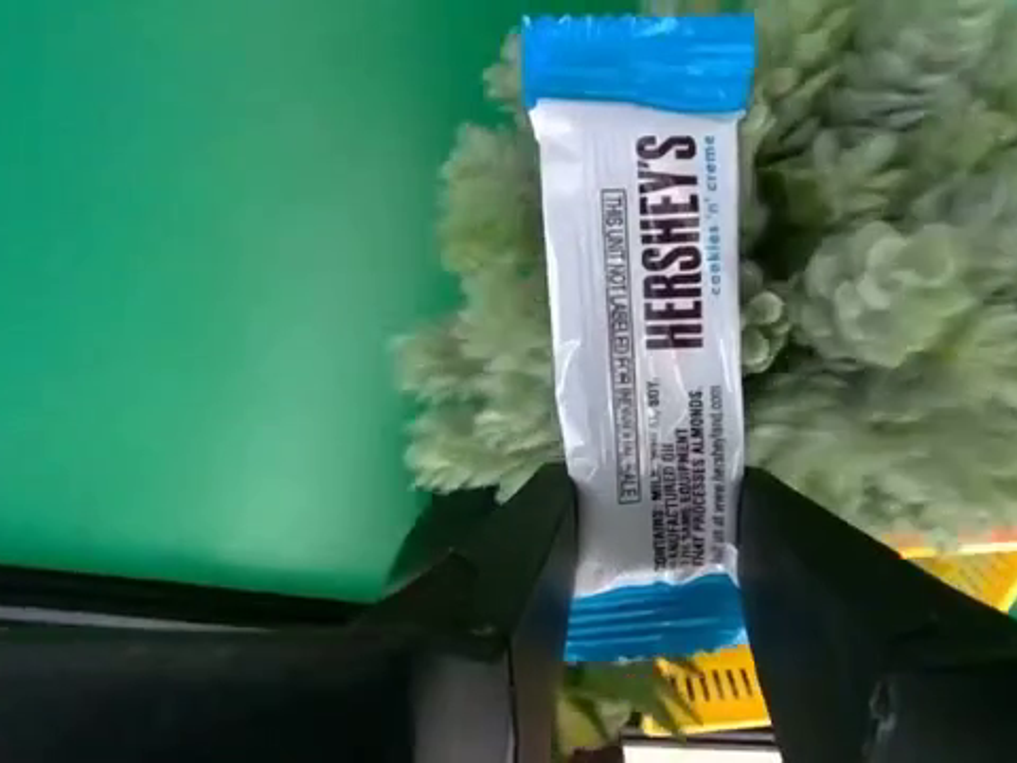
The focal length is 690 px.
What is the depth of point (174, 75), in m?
0.182
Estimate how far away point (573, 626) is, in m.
0.100
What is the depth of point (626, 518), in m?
0.098
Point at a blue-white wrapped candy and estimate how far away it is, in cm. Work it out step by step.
Pixel: (647, 318)
Endpoints: (551, 339), (740, 339)
Apparent size = 740 - 551 = 189 px
Real size: about 2.6 cm
Distance = focal length * real size / apparent size = 690 * 2.6 / 189 = 9.5 cm
